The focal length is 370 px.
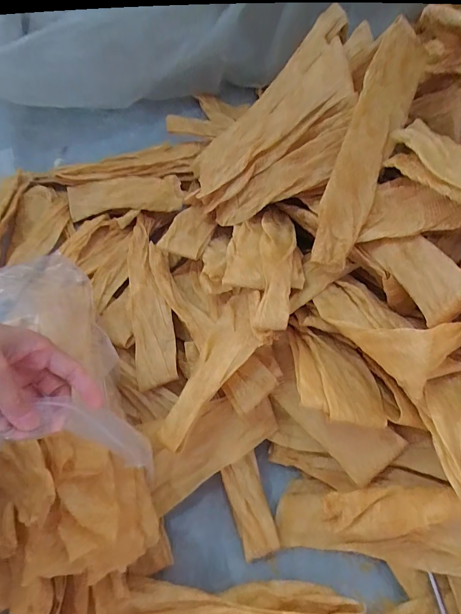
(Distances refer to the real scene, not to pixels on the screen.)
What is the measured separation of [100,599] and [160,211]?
0.65 meters

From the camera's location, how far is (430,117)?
53.5 cm

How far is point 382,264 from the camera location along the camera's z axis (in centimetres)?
49.8

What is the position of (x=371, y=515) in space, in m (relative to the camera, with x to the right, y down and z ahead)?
(0.164, 0.242, 0.434)

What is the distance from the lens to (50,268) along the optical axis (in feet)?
2.24

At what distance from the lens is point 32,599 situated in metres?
0.38

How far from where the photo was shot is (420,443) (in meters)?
0.47

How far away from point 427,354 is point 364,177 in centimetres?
27.6

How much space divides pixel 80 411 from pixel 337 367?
0.30m

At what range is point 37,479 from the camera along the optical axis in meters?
0.40

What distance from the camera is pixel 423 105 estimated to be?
0.55m

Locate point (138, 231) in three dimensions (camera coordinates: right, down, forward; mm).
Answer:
(-192, -158, 784)

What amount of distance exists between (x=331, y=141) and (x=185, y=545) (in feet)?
2.10

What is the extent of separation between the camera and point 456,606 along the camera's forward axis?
463 mm

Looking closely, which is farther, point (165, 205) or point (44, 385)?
point (165, 205)

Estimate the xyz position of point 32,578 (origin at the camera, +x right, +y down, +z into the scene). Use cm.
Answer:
(-20.6, 28.1, 38.7)

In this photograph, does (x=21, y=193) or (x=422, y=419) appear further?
(x=21, y=193)

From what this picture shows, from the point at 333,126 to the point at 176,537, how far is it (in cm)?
65.8

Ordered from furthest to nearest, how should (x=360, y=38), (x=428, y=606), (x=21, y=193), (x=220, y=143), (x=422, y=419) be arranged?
(x=21, y=193) → (x=220, y=143) → (x=360, y=38) → (x=428, y=606) → (x=422, y=419)

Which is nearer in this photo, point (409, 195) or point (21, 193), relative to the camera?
point (409, 195)

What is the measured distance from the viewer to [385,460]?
0.46 meters

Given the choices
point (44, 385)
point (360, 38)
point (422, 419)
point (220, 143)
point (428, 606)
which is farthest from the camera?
point (220, 143)

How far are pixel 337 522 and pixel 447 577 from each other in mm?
168
